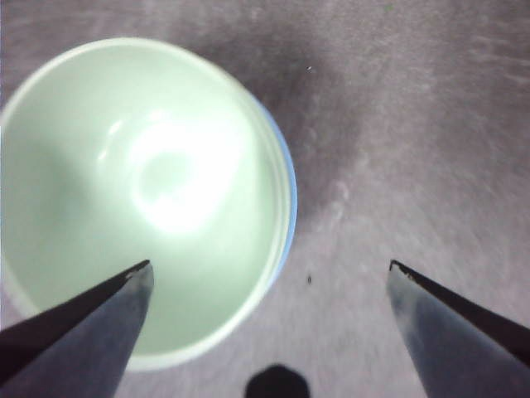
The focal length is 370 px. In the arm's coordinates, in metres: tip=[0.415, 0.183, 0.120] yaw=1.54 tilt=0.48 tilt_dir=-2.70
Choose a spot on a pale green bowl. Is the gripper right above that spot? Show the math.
Pale green bowl: at (141, 155)
Where the gripper would land: (284, 261)
Gap right in the image: about -0.096 m
Gap up in the image: about 0.055 m
Image right, in the arm's axes = (cos(yaw), sin(yaw)) = (cos(1.54), sin(1.54)) = (0.031, 1.000)
Image up, in the arm's axes = (-sin(yaw), cos(yaw)) = (-1.000, 0.031)
Move = gap right * image right + gap up * image up = -0.096 * (0.031, 1.000) + 0.055 * (-1.000, 0.031) = (-0.058, -0.094) m
New position = tip + move = (0.415, 0.183) + (-0.058, -0.094) = (0.357, 0.089) m
Distance to move = sqrt((-0.058)^2 + (-0.094)^2) = 0.110 m
Lined up (within 0.02 m)? 0.110 >= 0.02, so no
